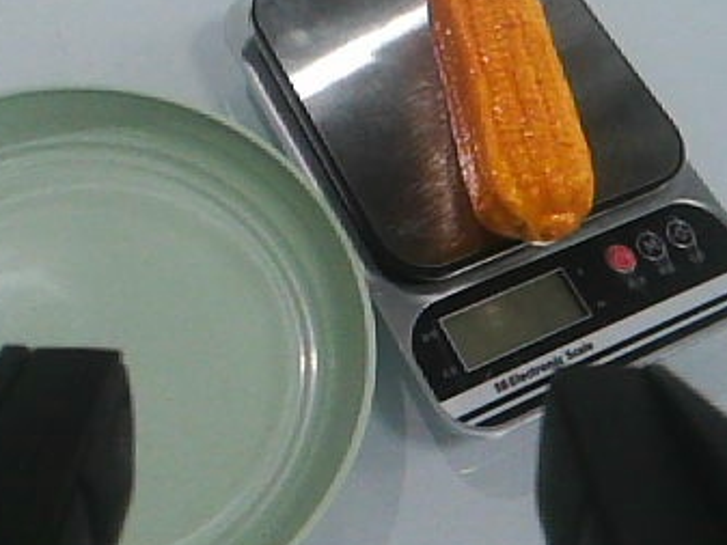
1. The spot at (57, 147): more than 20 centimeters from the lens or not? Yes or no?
Yes.
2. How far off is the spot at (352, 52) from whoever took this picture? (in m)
I'd say 0.402 meters.
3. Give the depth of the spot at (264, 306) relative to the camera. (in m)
The depth is 0.383 meters.
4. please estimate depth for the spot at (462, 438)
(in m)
Close to 0.382 meters.
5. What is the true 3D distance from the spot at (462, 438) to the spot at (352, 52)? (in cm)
Approximately 15.0 centimeters.
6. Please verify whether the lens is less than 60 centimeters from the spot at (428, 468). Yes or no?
Yes.
